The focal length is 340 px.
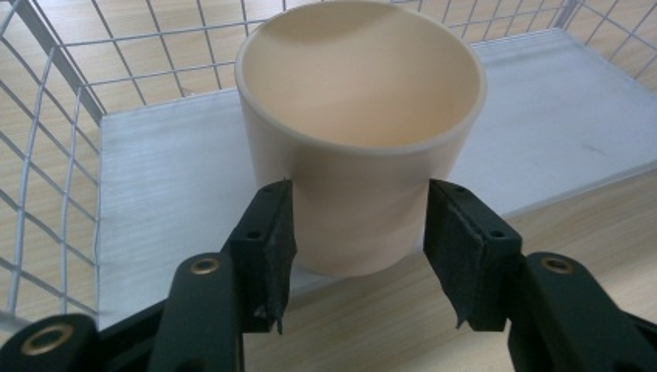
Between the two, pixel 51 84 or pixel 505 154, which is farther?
pixel 51 84

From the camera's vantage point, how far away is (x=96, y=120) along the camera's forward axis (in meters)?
0.22

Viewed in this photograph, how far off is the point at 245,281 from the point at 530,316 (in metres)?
0.06

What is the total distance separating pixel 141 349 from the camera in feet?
0.20

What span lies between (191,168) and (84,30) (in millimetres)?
215

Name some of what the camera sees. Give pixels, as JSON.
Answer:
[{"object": "cream cup", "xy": [360, 123]}]

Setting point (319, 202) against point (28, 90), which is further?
point (28, 90)

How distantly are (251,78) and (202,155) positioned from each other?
0.09 meters

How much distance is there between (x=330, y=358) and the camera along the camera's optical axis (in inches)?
6.09

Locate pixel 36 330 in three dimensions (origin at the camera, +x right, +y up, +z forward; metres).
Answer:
(-0.047, -0.023, 0.054)

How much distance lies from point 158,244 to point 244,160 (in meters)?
0.07

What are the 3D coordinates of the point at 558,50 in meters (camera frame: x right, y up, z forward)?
(0.203, 0.120, 0.294)

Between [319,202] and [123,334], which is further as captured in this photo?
[319,202]

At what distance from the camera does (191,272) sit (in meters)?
0.07

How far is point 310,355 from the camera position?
15.5cm

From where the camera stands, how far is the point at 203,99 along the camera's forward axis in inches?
9.13

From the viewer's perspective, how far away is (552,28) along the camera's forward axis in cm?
31.6

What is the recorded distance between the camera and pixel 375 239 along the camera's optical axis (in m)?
0.14
